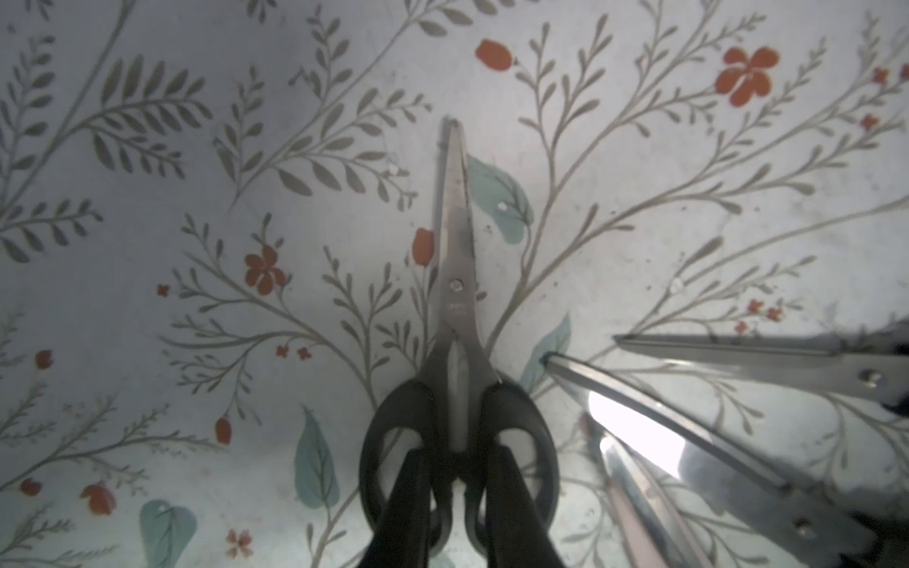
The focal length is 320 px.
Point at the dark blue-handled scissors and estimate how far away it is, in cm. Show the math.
Pixel: (459, 422)
Edges: (454, 120), (459, 477)
Size in the image = sqrt((459 - 454)^2 + (477 - 120)^2) = 357 px
Actual size: about 9.6 cm
Depth = focal length * actual size / size in the image = 320 * 9.6 / 357 = 8.6 cm
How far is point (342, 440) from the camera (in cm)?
9.8
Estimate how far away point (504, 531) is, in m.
0.065
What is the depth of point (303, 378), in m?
0.096
